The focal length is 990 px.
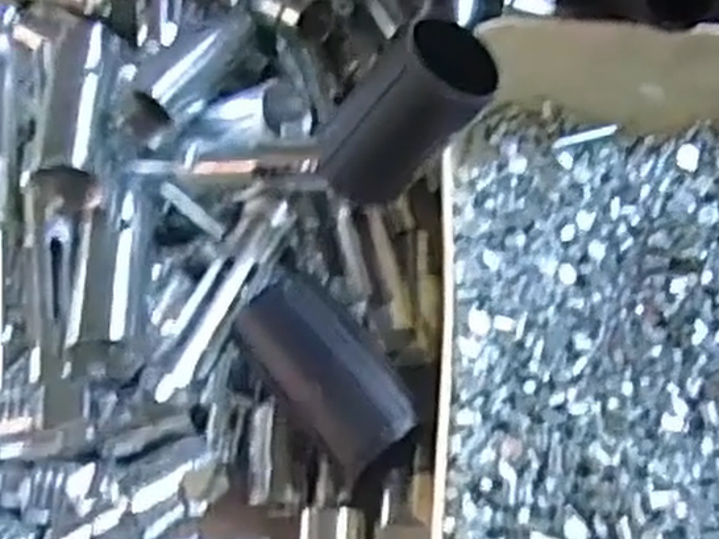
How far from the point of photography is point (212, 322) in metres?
0.313

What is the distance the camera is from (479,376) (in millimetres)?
304

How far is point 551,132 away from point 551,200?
33mm

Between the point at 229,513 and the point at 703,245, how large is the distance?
18.4 centimetres

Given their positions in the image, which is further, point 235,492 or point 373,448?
point 235,492

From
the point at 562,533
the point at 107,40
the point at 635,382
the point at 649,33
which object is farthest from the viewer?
the point at 107,40

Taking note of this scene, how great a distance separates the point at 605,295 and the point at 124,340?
0.513ft

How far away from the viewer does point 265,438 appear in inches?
12.51

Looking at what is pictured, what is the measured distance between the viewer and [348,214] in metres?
0.338

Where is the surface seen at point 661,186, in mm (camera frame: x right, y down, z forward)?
(112, -31, 359)

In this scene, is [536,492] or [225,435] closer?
[536,492]

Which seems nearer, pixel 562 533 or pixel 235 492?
pixel 562 533

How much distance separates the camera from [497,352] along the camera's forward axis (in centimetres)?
31.0

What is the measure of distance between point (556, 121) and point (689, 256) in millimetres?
74

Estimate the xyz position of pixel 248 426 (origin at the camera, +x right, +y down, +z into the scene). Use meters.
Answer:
(-0.035, 0.050, 0.324)

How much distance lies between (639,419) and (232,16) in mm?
213

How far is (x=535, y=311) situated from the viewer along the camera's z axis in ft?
1.052

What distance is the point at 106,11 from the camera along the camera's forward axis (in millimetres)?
392

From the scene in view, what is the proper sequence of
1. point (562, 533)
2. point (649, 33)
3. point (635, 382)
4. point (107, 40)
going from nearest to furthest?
point (562, 533)
point (635, 382)
point (649, 33)
point (107, 40)

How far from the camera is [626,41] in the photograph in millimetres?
337

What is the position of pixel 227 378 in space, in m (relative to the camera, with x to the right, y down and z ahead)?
(-0.042, 0.035, 0.329)

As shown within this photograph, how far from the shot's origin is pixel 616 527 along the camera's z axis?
0.272 m

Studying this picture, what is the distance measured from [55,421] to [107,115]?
104 mm
